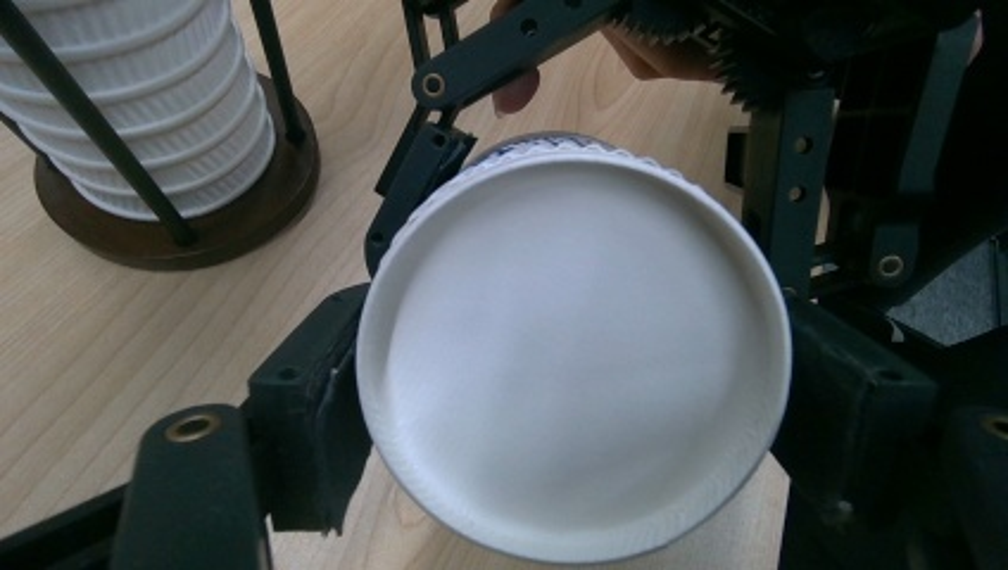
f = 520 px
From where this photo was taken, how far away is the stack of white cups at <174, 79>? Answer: In this image, the depth of the stack of white cups at <174, 79> is roughly 15.7 cm.
